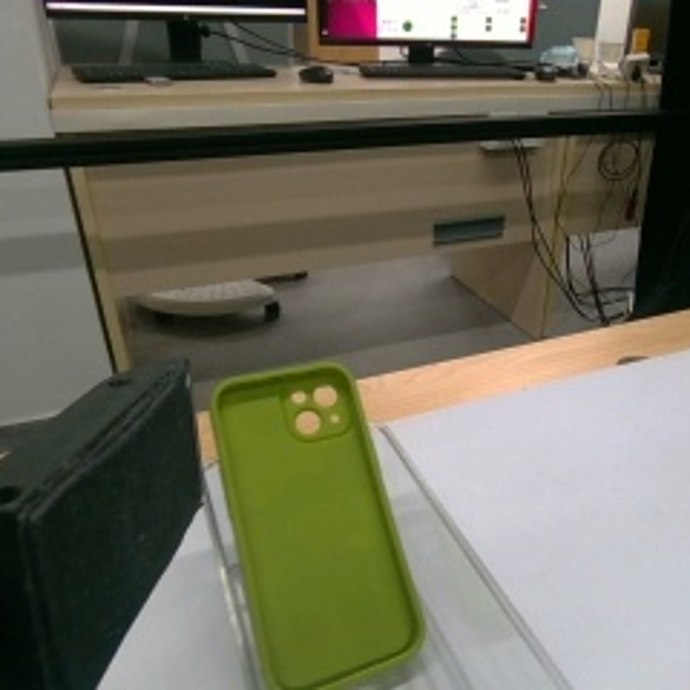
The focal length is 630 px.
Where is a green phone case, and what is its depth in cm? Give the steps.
Position in the image: (337, 625)
Edges: (239, 544), (390, 506)
Apparent size = √((390 - 239)² + (544 - 506)²) = 156 px
Actual size ≈ 7.4 cm
Depth = focal length × actual size / apparent size = 630 × 7.4 / 156 = 29.9 cm
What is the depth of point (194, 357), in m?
1.78
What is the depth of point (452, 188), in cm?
158.5
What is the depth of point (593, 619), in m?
0.32
